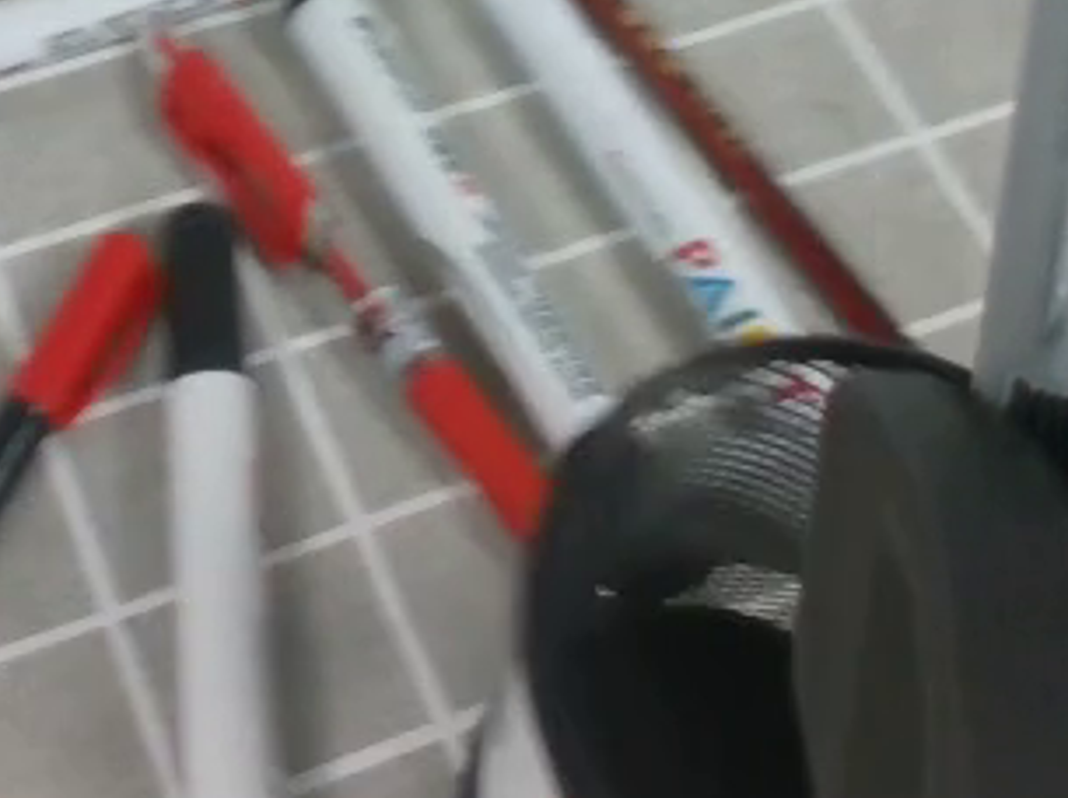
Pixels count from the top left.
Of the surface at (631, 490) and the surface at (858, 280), the surface at (858, 280) is lower.
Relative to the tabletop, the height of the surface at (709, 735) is 8 centimeters.
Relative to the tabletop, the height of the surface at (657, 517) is 8 centimeters.
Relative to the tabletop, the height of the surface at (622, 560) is 8 centimeters.
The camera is 37 centimeters above the tabletop.
